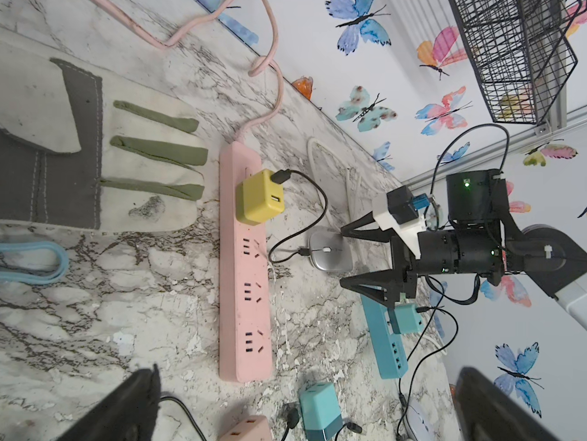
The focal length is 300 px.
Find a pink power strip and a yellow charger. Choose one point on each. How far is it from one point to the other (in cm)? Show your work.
Pink power strip: pixel (244, 295), depth ~ 28.6 cm
Yellow charger: pixel (259, 197), depth ~ 28.9 cm
Difference in the image plane ~ 8.7 cm
Depth difference = 28.9 - 28.6 = 0.3 cm
Straight-line distance = sqrt(difference in the image plane**2 + depth difference**2) = sqrt(8.7**2 + 0.3**2) = 8.7 cm
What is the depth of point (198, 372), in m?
0.257
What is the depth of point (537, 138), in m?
0.788
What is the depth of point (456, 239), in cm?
37.4
